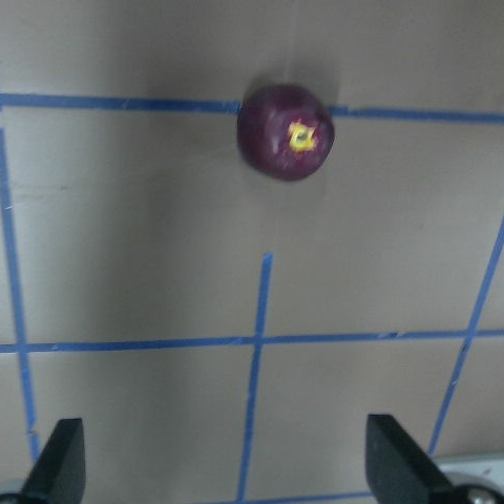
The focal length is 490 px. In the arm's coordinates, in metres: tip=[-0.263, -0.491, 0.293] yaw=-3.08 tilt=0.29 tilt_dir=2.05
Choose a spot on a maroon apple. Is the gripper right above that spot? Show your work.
Maroon apple: at (285, 126)
Where the gripper would land: (160, 198)
Offset right in the picture ≈ 0.087 m
Offset up in the picture ≈ 0.068 m
Picture right, in the arm's axes = (cos(yaw), sin(yaw)) = (cos(-3.08), sin(-3.08)) = (-0.998, -0.062)
Picture up, in the arm's axes = (-sin(yaw), cos(yaw)) = (0.062, -0.998)
Move = offset right · picture right + offset up · picture up = 0.087 · (-0.998, -0.062) + 0.068 · (0.062, -0.998) = (-0.083, -0.073) m
Target = tip + move = (-0.263, -0.491) + (-0.083, -0.073) = (-0.346, -0.564) m
Distance to move = √((-0.083)² + (-0.073)²) = 0.111 m
Lined up (within 0.02 m)? 0.111 ≥ 0.02, so no
